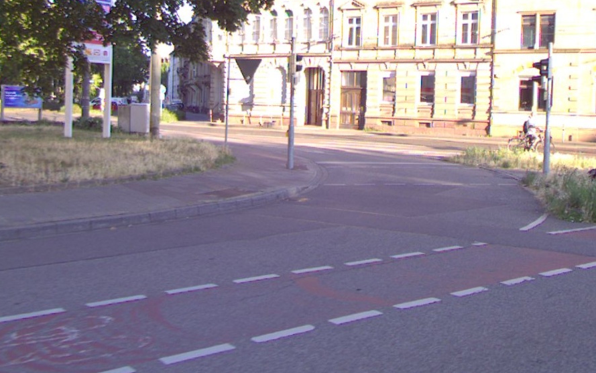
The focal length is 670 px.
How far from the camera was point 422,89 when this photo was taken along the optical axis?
42223 mm

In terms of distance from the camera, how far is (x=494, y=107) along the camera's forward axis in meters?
39.5

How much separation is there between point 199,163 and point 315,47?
102 ft

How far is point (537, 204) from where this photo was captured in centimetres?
1209

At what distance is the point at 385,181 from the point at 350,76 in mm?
31330

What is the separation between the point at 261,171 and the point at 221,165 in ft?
3.58

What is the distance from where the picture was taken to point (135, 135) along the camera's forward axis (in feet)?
77.3

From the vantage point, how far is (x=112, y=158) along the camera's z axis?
1510 cm

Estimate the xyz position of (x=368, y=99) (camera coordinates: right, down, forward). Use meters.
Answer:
(4.64, -5.53, 43.74)

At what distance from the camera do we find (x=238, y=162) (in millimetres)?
17838

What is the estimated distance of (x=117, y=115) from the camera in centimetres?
2768

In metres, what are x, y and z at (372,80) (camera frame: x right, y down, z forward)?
(4.90, -6.70, 43.48)

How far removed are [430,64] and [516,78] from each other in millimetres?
5362

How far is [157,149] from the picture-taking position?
17691 mm

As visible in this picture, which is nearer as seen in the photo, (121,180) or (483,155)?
(121,180)

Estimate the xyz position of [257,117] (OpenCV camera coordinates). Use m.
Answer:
(-2.98, -4.86, 48.41)

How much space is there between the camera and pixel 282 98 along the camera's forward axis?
47.6 m

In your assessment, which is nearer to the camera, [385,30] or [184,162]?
[184,162]

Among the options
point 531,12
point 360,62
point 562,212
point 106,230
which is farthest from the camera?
point 360,62

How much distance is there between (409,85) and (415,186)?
2868 cm

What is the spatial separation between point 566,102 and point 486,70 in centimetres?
496

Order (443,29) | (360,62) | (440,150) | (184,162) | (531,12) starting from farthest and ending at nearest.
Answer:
(360,62) → (443,29) → (531,12) → (440,150) → (184,162)

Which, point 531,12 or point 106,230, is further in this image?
point 531,12
